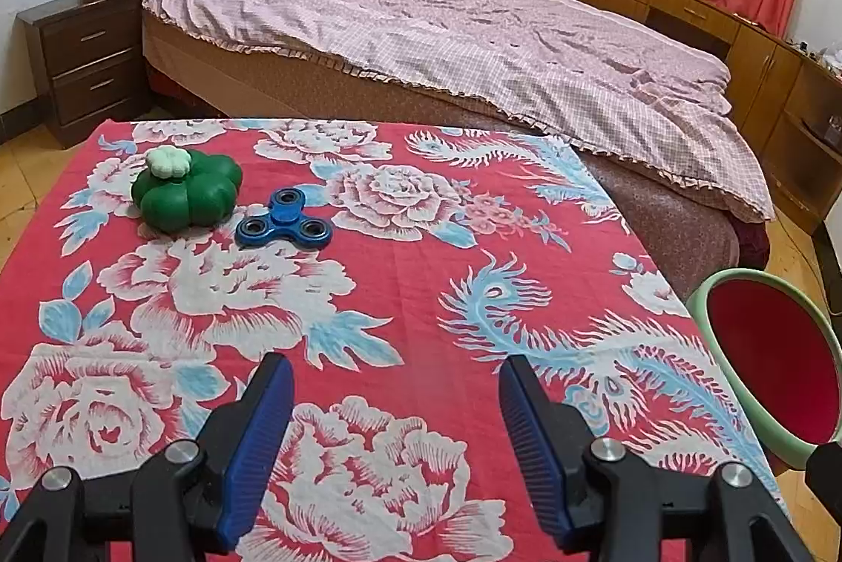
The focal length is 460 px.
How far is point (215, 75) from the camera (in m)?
1.198
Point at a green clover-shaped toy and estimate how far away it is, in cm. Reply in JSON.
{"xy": [187, 197], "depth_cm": 32.0}
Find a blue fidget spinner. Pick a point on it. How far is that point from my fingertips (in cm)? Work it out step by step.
Where the fingertips would meet: pixel (401, 364), depth: about 13.1 cm
Blue fidget spinner: pixel (283, 220), depth: about 33.6 cm
Ahead = object depth - fingertip depth = 33.6 - 13.1 = 20.5 cm
Right of the fingertips: about -8.9 cm
Down from the fingertips: about -5.3 cm
Distance = sqrt(ahead^2 + right^2 + down^2) = sqrt(20.5^2 + (-8.9)^2 + (-5.3)^2) = 23.0 cm
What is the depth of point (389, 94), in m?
0.901
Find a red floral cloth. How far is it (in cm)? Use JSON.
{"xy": [408, 275], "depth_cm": 32.5}
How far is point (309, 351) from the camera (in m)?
0.266
